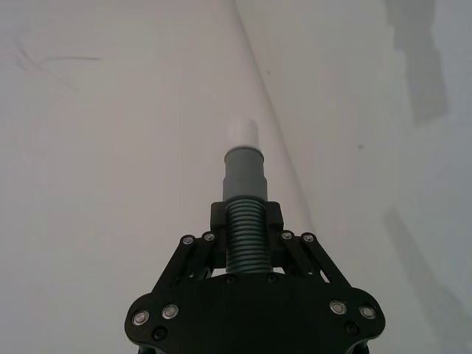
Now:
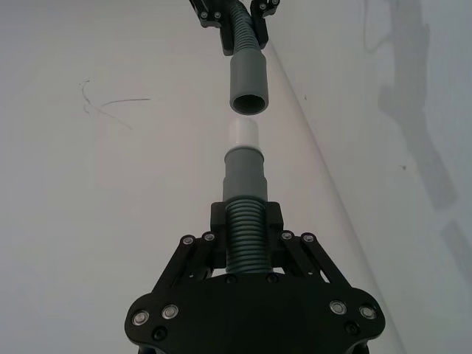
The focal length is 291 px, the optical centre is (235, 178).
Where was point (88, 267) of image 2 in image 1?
[18, 242]
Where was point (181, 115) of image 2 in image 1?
[135, 81]
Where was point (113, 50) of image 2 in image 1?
out of view
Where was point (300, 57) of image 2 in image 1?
[266, 29]
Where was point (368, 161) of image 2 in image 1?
[326, 139]
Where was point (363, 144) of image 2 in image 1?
[323, 121]
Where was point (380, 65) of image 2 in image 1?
[345, 37]
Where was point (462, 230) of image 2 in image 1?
[411, 211]
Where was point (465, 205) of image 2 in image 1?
[416, 186]
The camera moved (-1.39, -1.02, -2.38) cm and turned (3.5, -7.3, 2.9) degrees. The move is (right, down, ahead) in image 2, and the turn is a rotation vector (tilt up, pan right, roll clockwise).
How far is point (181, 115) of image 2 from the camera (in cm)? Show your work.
Same point in image 1: (135, 81)
Lens distortion: small
With the camera's turn undone = (135, 81) rotated by (-3.5, 7.3, -2.9) degrees = (172, 107)
Disparity in x = 172 − 181 = -9 px, too small to triangulate
Estimated depth ≈ 55.3 cm
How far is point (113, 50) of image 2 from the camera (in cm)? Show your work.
Same point in image 1: out of view, so can't triangulate
Estimated depth ≈ 59.9 cm
